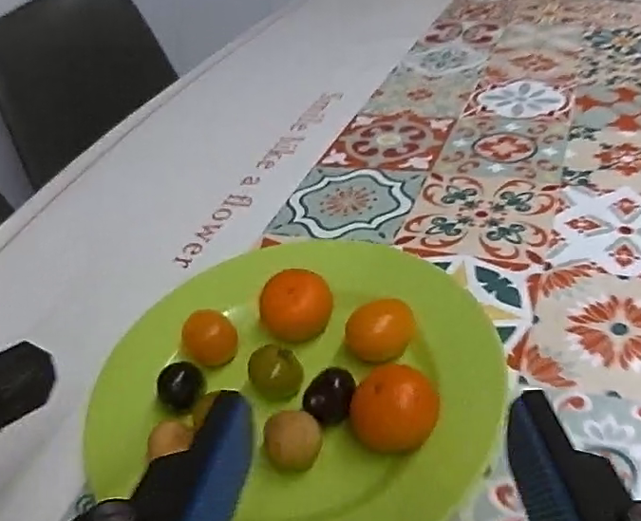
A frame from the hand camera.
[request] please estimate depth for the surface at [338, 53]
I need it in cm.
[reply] Roughly 68.5cm.
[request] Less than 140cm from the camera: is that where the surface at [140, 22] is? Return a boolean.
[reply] true
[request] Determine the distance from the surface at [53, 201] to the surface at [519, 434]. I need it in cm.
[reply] Around 54.3cm, point to point.
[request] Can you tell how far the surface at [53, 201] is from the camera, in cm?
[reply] Approximately 54.5cm.
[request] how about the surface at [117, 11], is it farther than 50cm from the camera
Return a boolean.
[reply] true
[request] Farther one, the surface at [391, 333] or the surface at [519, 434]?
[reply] I think the surface at [391, 333].
